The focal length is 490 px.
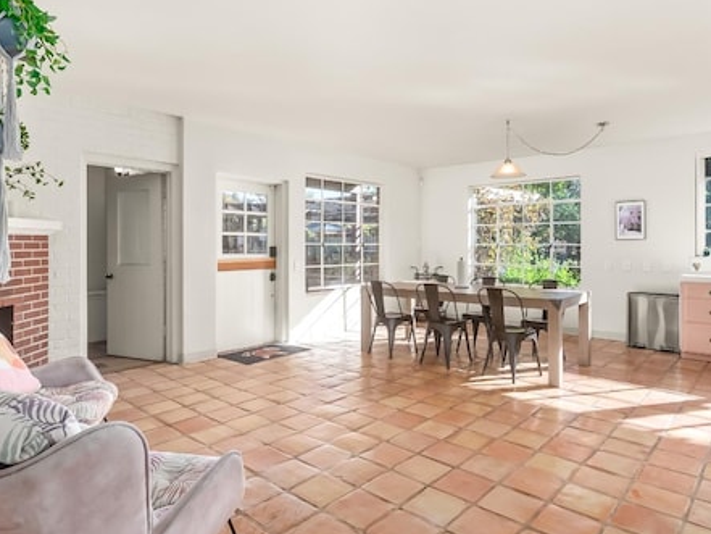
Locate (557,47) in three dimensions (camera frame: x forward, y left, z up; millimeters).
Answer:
(3129, -1320, 1439)

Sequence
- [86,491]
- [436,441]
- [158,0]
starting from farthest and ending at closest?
[436,441], [158,0], [86,491]

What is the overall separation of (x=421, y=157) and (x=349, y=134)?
1.77 meters

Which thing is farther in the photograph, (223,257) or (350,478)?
(223,257)

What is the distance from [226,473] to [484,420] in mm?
2332

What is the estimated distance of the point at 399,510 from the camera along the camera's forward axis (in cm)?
231

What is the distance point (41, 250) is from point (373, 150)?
4.13m

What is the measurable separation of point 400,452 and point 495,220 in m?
5.22

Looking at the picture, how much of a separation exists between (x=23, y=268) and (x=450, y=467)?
3455 mm

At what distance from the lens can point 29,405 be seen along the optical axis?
1.10 m

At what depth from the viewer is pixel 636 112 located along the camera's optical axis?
15.2ft

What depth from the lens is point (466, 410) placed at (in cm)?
365

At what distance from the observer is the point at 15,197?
3.93 meters

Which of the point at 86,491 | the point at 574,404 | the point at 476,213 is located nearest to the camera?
the point at 86,491

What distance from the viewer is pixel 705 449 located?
298 cm

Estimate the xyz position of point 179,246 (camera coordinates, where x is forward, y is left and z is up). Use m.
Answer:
(4.98, 1.79, 0.22)

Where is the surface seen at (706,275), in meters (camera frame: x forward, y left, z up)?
(5.41, -3.92, -0.08)

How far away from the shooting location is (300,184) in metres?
6.14

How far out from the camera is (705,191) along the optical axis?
5.64 m

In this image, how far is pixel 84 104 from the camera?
14.0ft

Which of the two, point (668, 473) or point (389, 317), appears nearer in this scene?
point (668, 473)

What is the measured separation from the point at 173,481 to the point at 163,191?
3865 mm

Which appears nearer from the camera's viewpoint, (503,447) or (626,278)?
(503,447)
